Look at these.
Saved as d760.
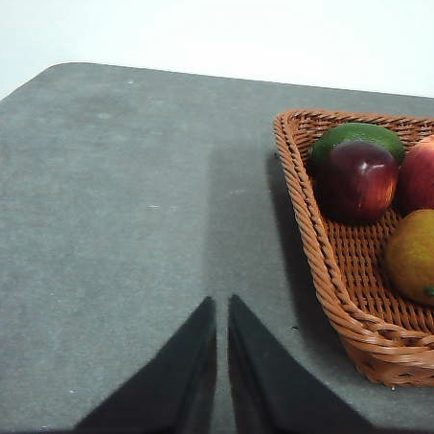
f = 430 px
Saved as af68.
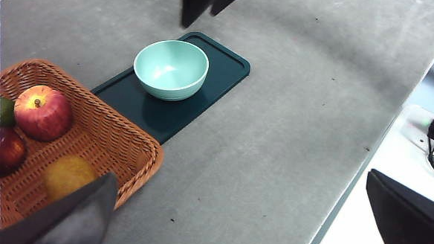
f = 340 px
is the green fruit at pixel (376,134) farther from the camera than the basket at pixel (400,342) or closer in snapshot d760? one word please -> farther
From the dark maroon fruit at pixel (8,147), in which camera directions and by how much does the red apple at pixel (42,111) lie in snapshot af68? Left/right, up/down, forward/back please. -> 3 cm right, then 5 cm up, then 2 cm forward
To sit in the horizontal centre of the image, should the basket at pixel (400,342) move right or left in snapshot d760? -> left
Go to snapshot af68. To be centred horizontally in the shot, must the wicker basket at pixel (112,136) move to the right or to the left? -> right
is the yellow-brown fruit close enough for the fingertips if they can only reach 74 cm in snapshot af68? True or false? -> true
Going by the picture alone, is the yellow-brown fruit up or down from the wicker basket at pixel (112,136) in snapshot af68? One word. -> down
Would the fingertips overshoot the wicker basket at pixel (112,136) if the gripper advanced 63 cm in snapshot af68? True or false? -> true
